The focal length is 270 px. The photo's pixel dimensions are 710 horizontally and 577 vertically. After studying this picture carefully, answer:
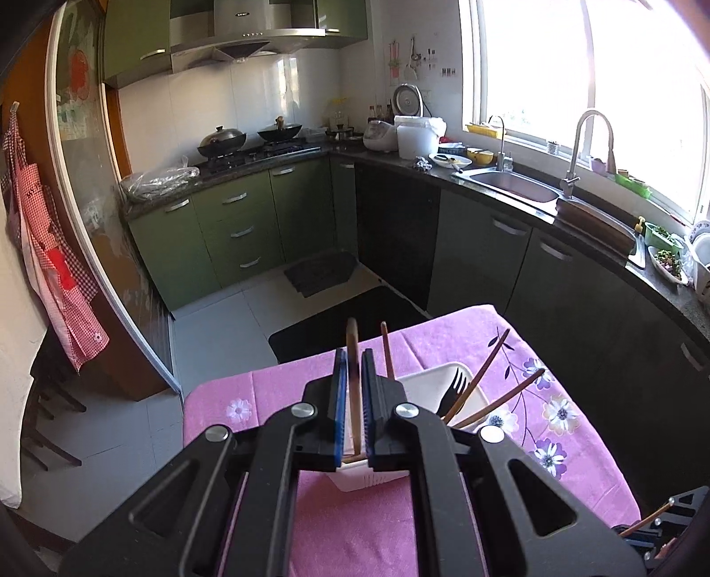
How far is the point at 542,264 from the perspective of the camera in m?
0.711

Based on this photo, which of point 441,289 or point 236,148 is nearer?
point 441,289

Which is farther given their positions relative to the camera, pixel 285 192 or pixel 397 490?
pixel 285 192

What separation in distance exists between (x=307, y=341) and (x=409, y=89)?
1533 millimetres

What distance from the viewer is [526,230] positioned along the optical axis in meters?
0.723

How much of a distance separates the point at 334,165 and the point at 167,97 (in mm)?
1311

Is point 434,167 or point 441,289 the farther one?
point 441,289

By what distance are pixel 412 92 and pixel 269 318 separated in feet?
5.156

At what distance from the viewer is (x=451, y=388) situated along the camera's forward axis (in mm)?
227

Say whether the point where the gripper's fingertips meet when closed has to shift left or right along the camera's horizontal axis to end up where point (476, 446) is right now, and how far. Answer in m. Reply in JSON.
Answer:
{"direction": "right", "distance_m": 0.037}

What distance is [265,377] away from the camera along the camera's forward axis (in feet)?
1.341

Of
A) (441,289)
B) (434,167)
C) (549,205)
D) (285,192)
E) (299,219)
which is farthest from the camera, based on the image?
(299,219)

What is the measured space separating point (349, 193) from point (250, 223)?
0.616m

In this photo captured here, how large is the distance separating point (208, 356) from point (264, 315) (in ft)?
1.383

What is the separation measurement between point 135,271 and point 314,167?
1219 mm

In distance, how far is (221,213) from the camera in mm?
1394

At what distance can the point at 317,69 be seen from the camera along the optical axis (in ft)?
5.382

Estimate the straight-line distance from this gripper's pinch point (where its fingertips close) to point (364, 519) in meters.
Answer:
0.257

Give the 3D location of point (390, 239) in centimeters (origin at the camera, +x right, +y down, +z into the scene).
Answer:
(20.4, -27.0, 142.0)

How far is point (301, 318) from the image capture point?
1.546 metres

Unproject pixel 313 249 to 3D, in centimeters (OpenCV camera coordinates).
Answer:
(-27.4, -29.2, 190.8)

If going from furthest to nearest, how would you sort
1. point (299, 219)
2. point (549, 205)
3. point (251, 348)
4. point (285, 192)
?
point (299, 219)
point (285, 192)
point (251, 348)
point (549, 205)

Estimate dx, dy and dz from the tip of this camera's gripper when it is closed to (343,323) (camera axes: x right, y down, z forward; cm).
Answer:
(-4.4, 14.4, 135.2)

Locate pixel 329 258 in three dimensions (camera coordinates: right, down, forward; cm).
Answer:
(-15.6, -22.9, 194.4)

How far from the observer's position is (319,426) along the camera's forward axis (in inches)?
3.01

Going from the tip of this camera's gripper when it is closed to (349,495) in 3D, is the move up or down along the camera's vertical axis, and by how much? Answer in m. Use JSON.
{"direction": "down", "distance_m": 0.213}

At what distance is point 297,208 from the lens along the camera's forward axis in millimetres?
1650
